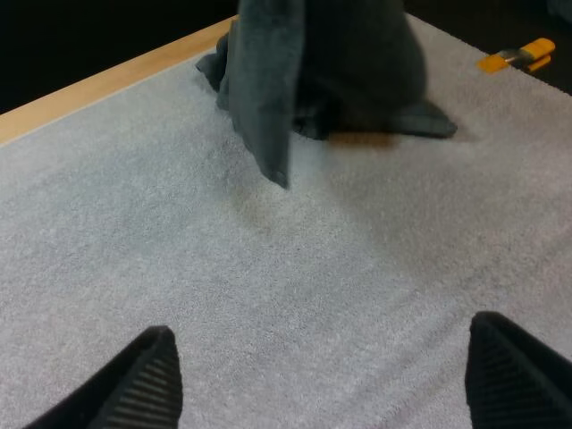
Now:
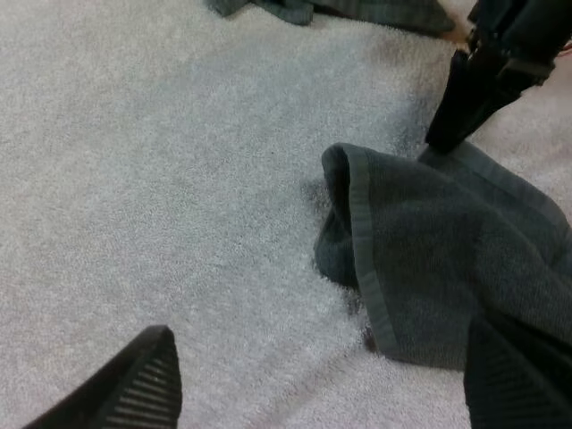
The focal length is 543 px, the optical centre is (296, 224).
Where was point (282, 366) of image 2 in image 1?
out of view
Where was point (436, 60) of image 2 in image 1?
[444, 158]
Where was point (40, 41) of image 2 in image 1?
[101, 170]
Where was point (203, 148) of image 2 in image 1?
[237, 249]
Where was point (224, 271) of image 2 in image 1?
[258, 357]
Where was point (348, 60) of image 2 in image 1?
[363, 164]
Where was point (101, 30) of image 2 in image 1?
[151, 157]
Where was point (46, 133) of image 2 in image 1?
[105, 245]
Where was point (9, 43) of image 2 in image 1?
[75, 173]
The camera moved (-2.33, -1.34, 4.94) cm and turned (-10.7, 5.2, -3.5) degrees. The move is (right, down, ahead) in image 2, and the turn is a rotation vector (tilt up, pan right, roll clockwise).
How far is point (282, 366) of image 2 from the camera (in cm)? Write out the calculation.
Match in image 1: out of view, so can't triangulate
Depth ≈ 38.0 cm
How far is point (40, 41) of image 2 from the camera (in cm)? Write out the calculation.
Match in image 1: (101, 170)
Lens distortion: small
Without the rotation = (101, 170) rotated by (10.7, -5.2, 3.5) degrees = (41, 46)
Disparity in y = 46 - 41 = 5 px, too small to triangulate
Depth ≈ 49.7 cm
